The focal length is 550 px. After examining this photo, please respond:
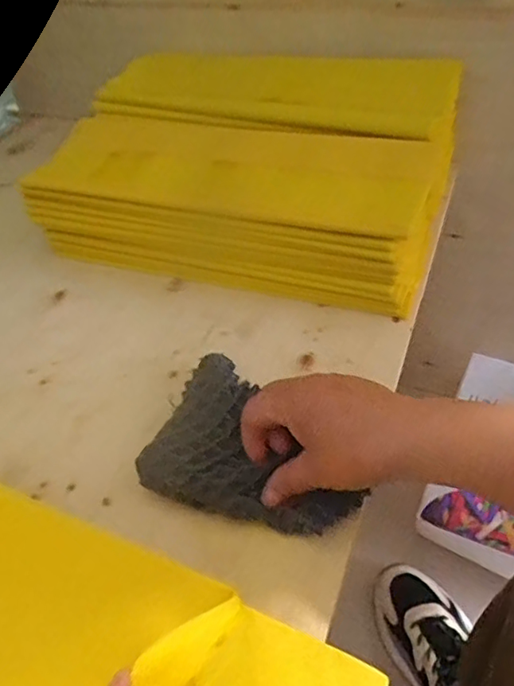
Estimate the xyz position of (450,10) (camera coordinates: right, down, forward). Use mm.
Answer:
(193, -331, 545)

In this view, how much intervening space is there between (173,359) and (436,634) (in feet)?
1.450

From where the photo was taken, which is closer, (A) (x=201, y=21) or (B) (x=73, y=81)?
(A) (x=201, y=21)

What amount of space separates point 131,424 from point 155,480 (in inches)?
2.65

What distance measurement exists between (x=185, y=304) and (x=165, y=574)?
0.291 meters

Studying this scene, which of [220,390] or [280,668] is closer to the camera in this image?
[280,668]

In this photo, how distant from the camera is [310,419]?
0.323 meters

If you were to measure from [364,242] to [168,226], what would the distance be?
0.177 m

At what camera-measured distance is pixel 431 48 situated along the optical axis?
59.7cm

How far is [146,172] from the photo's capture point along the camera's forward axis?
0.516 metres

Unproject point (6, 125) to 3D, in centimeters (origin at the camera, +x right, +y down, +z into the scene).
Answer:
(-41.6, -36.2, 90.9)

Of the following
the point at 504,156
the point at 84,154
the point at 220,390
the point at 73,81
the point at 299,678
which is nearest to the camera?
the point at 299,678

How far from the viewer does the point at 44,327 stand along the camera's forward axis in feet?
1.668

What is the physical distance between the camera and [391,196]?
472 millimetres

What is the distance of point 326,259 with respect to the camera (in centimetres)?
45.1

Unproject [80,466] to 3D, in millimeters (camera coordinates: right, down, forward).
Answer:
(-128, 90, 398)

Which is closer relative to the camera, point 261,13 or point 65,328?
point 65,328

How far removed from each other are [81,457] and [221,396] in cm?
11.3

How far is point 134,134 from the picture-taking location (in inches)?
22.59

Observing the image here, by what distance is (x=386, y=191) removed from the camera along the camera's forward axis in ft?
1.542

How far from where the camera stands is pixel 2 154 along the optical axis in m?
0.767

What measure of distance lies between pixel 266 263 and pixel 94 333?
0.547 feet

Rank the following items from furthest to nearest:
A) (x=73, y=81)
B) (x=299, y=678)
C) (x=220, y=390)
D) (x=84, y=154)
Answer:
(x=73, y=81), (x=84, y=154), (x=220, y=390), (x=299, y=678)
